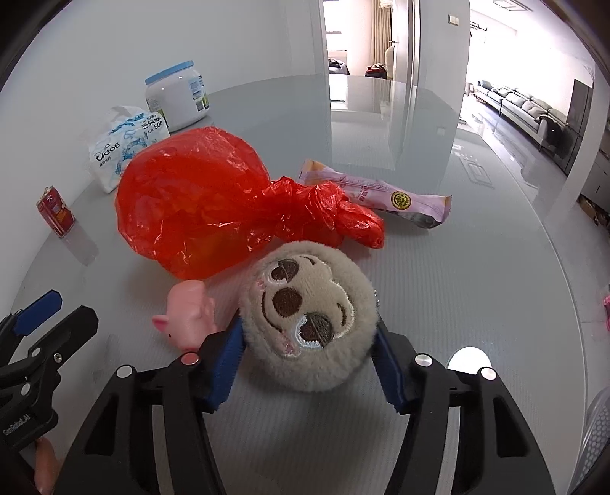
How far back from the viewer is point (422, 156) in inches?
10.00

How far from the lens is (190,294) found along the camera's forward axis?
0.12m

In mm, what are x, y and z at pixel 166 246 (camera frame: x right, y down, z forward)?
(-75, -7, 111)

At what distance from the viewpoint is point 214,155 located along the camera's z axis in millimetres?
98

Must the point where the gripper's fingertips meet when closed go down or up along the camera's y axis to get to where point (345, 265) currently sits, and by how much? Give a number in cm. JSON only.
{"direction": "up", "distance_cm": 3.4}

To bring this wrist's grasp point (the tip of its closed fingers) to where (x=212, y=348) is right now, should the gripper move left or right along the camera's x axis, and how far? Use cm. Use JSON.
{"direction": "left", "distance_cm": 3.8}

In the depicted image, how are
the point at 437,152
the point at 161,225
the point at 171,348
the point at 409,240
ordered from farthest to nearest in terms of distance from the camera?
the point at 437,152 → the point at 409,240 → the point at 171,348 → the point at 161,225

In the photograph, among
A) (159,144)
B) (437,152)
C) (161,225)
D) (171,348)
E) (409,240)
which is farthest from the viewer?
(437,152)

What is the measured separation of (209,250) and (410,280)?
0.13 metres

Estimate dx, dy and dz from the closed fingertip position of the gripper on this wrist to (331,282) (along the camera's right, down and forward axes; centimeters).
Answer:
(1.0, -2.6, -2.5)

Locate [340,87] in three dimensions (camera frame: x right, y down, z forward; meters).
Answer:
(0.098, -0.490, 0.529)

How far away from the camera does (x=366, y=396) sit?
10.8 cm

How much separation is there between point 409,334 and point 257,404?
9.7cm

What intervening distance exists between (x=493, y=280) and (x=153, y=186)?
0.23 m

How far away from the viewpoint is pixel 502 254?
6.04 inches

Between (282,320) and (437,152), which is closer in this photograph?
(282,320)

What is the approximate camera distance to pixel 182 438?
0.04 meters

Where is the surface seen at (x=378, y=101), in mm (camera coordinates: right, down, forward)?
(164, -361, 425)

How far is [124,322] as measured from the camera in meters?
0.14

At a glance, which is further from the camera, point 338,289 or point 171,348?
point 171,348

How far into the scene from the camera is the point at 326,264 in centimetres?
11.1

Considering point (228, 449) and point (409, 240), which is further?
point (409, 240)

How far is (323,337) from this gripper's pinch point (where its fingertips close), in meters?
0.04

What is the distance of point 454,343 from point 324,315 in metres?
0.09

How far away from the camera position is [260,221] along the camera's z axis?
140 millimetres

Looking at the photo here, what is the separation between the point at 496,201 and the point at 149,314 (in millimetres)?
360

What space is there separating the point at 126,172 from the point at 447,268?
8.28 inches
